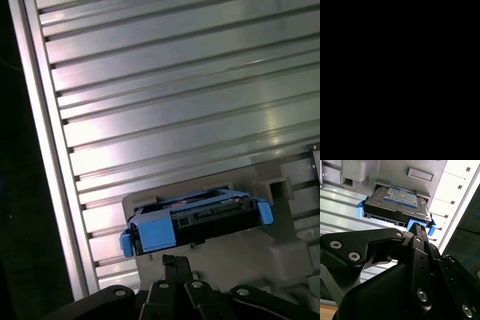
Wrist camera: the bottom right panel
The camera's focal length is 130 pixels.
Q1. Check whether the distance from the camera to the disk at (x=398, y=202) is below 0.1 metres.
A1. No.

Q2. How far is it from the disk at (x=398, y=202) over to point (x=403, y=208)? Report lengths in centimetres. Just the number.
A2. 2.4

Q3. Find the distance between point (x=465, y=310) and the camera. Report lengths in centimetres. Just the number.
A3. 6.3

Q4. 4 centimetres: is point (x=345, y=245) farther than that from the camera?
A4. Yes.

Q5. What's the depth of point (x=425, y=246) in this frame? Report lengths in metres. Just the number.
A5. 0.120

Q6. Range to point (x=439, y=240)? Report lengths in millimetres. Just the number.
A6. 393

